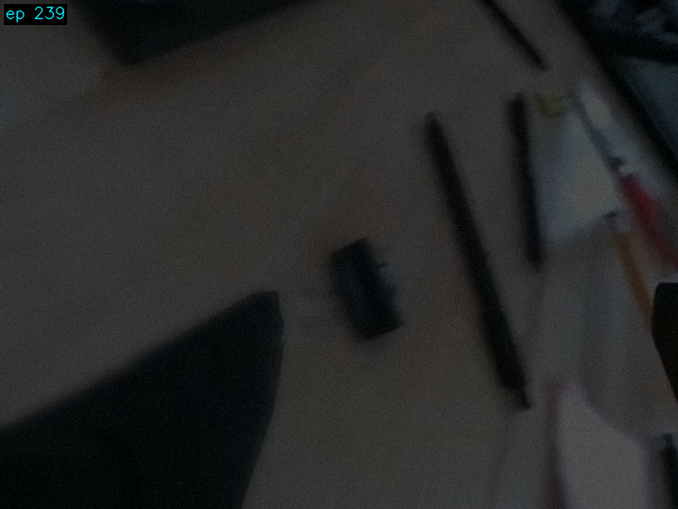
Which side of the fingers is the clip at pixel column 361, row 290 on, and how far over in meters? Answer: It comes to 0.027 m left.
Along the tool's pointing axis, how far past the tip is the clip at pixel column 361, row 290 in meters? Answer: It's 0.078 m.
